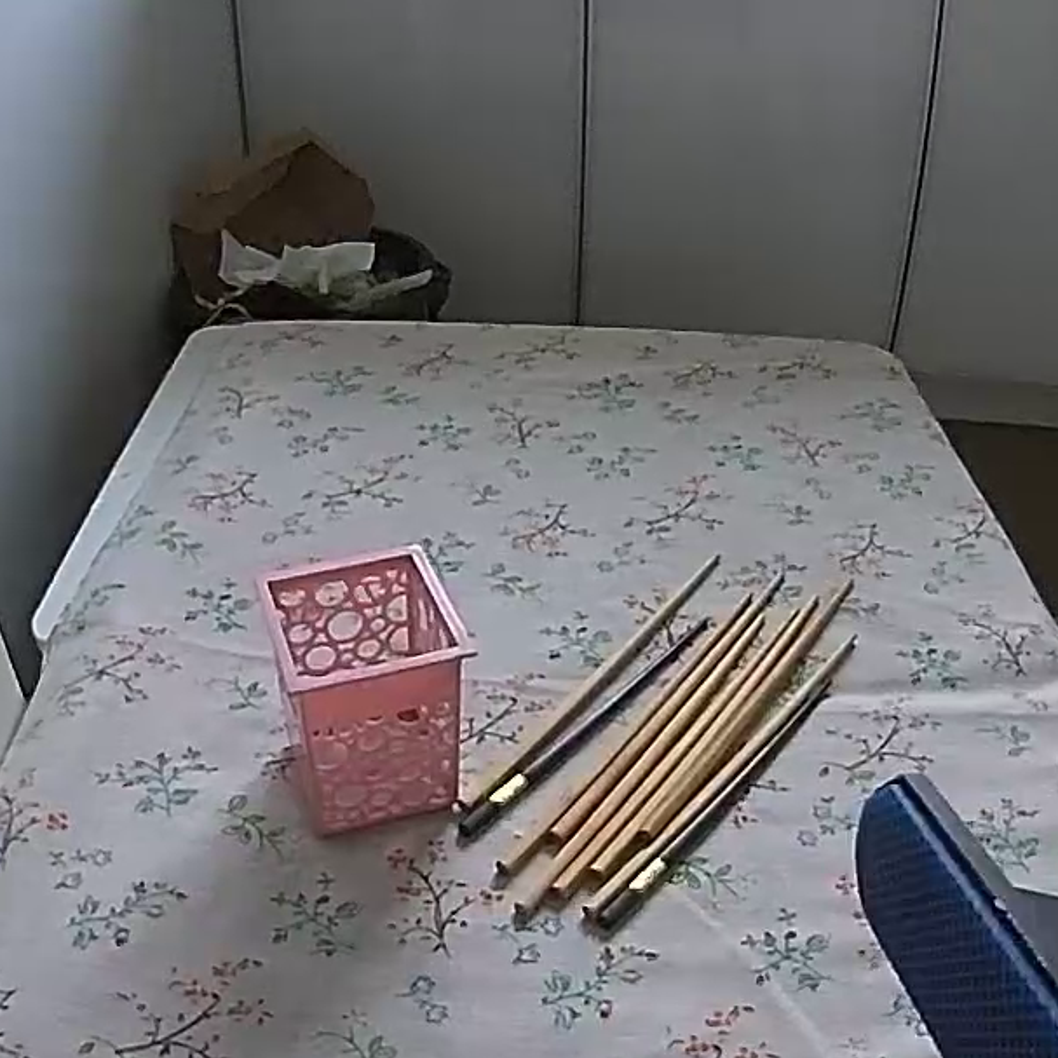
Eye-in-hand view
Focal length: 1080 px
[request] Test: the upright pink perforated plastic holder at (372, 689) width greater than 5.6 centimetres?
[reply] yes
[request] Whats the length of the upright pink perforated plastic holder at (372, 689)
Use cm.
[reply] about 12.0 centimetres
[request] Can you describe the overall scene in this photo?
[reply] A table covered with a floral-patterned cloth holds a pink perforated holder and a loose bunch of chopsticks beside it. Behind the table, a brown paper bag and crumpled white paper sit in a dark bin against pale panelled walls. Part of a dark blue gripper finger shows at the lower right.
[request] How much distance separates the camera from the upright pink perforated plastic holder at (372, 689)? Use cm.
[reply] about 42.2 centimetres
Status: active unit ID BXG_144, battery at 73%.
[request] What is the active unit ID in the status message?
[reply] BXG_144
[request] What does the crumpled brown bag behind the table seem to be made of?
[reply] Brown paper
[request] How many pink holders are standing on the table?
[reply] There is one pink holder on the table.
